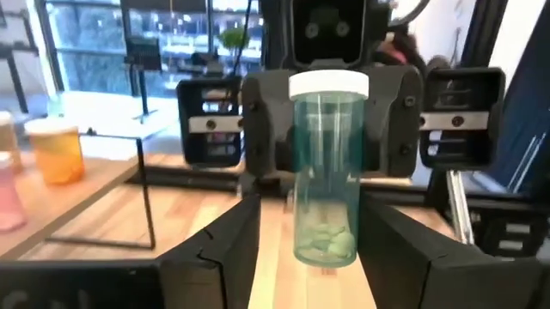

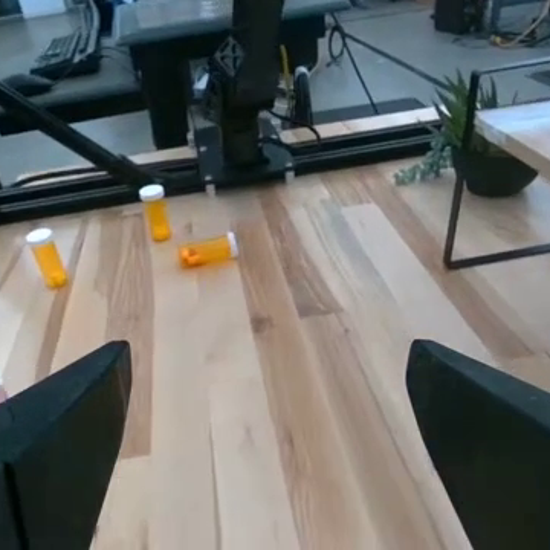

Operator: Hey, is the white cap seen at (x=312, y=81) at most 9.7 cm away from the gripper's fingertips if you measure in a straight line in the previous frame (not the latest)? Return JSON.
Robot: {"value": true}
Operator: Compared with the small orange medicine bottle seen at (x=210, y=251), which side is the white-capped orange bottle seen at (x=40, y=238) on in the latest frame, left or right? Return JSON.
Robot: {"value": "left"}
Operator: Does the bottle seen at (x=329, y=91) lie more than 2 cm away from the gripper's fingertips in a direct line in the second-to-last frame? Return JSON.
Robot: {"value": true}
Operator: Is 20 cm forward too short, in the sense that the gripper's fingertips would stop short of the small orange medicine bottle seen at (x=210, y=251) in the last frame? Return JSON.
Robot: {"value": true}
